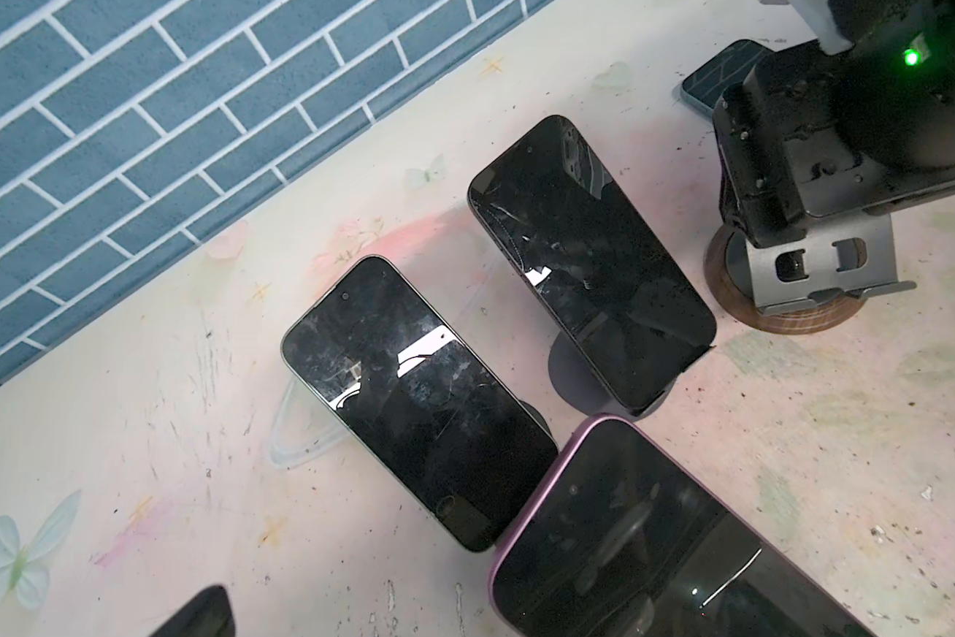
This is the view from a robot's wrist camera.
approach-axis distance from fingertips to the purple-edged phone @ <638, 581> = 4.4 cm
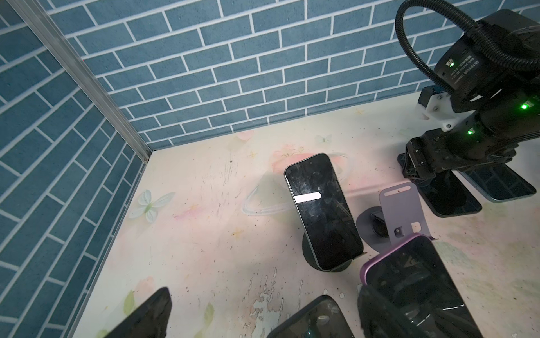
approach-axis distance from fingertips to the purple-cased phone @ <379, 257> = 5.9 cm
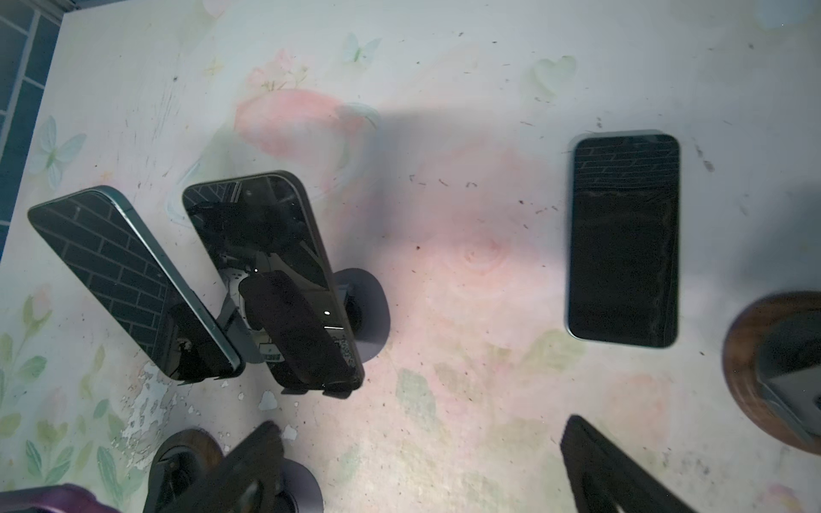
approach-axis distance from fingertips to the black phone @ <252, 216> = 8.9 cm
